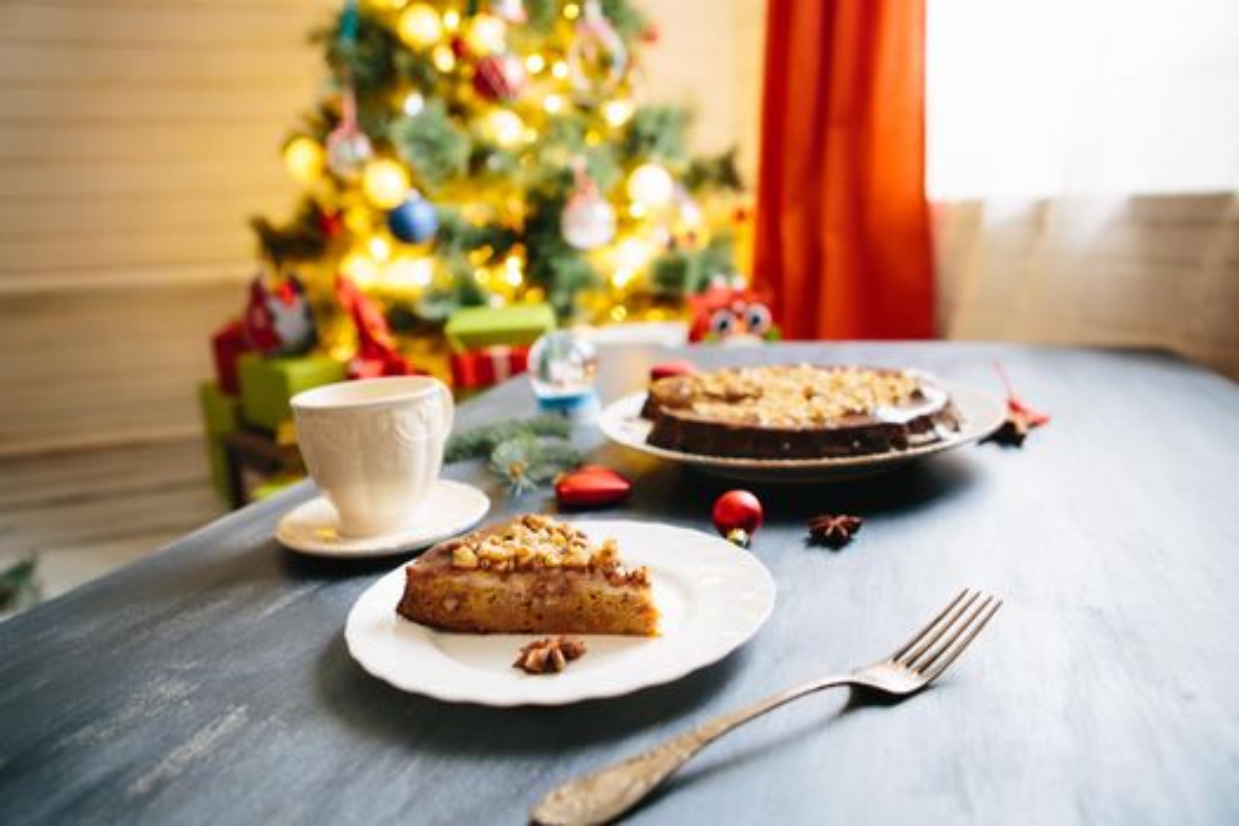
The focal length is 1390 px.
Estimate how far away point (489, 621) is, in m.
0.697
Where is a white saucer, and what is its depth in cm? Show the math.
Position in the image: (428, 529)
Edge pixels: (277, 539), (489, 508)
Size in pixels = sqrt((489 - 277)^2 + (539 - 508)^2) = 214 px
True size ≈ 13.0 cm
Distance from the camera = focal length * true size / size in pixels = 1390 * 13.0 / 214 = 84.4 cm
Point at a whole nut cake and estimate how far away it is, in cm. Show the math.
Position in the image: (798, 411)
Edge pixels: (643, 414), (954, 411)
Size in pixels = sqrt((954 - 643)^2 + (414 - 411)^2) = 311 px
True size ≈ 20.9 cm
Distance from the camera = focal length * true size / size in pixels = 1390 * 20.9 / 311 = 93.4 cm
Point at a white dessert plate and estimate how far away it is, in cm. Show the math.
Position in the image: (610, 664)
Edge pixels: (364, 664), (770, 593)
Size in pixels = sqrt((770 - 364)^2 + (664 - 593)^2) = 412 px
True size ≈ 20.0 cm
Distance from the camera = focal length * true size / size in pixels = 1390 * 20.0 / 412 = 67.5 cm
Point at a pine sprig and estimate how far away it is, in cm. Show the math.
Position in the image: (503, 433)
Edge pixels: (444, 449), (567, 421)
Size in pixels = sqrt((567 - 444)^2 + (449 - 421)^2) = 126 px
True size ≈ 9.2 cm
Distance from the camera = focal length * true size / size in pixels = 1390 * 9.2 / 126 = 101.5 cm
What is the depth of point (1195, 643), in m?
0.667
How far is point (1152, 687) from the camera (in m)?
0.634
